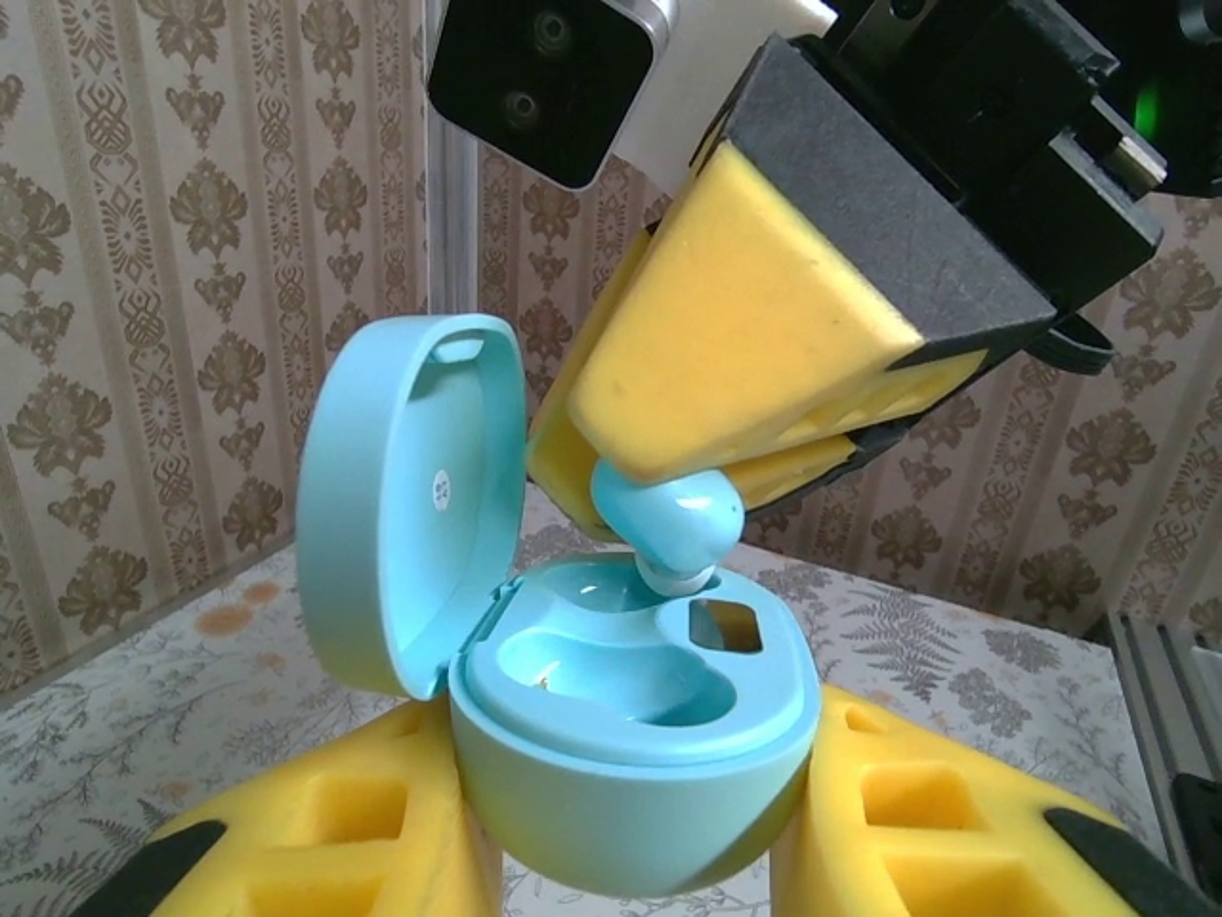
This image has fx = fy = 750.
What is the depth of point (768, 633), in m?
0.090
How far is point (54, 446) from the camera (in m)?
0.513
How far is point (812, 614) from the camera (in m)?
0.651
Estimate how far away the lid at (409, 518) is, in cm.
8.1
